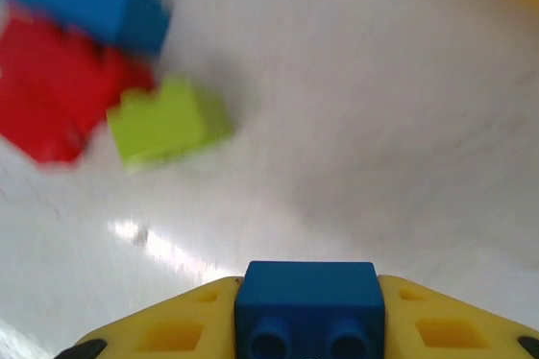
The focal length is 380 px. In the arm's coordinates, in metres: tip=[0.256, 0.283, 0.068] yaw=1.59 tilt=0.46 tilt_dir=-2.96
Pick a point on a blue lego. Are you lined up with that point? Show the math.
Blue lego: at (307, 295)
Going straight down, the gripper lands at: (309, 298)
Error right in the picture ≈ 0.001 m
Error up in the picture ≈ 0.007 m
Picture right, in the arm's axes = (cos(yaw), sin(yaw)) = (cos(1.59), sin(1.59)) = (-0.019, 1.000)
Picture up, in the arm's axes = (-sin(yaw), cos(yaw)) = (-1.000, -0.019)
Move = error right · picture right + error up · picture up = 0.001 · (-0.019, 1.000) + 0.007 · (-1.000, -0.019) = (-0.007, 0.001) m
Goal = tip + move = (0.256, 0.283) + (-0.007, 0.001) = (0.249, 0.284) m
Distance to move = √((-0.007)² + 0.001²) = 0.007 m
Lined up (within 0.02 m)? 0.007 < 0.02, so yes
